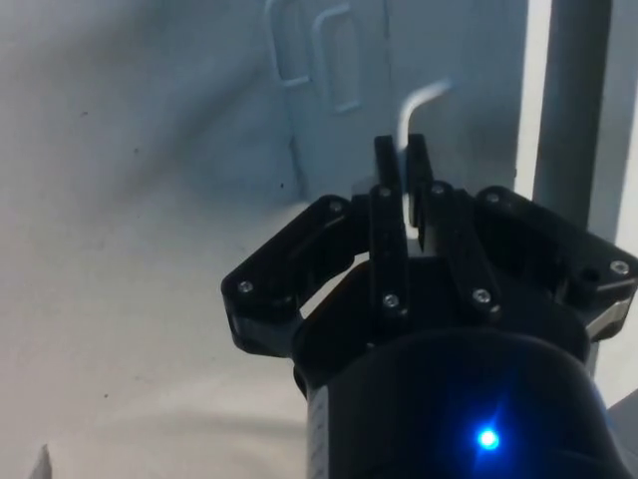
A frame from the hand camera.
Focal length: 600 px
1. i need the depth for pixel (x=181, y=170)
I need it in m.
Its depth is about 0.534 m.
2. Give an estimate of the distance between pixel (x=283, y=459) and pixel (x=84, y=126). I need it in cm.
~49.1 cm
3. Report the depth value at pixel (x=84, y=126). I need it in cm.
Estimated at 47.8 cm.
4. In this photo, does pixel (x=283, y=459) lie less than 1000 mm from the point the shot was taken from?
yes
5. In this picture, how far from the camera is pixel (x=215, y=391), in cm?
About 66.8 cm.
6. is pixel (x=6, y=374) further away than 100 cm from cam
no
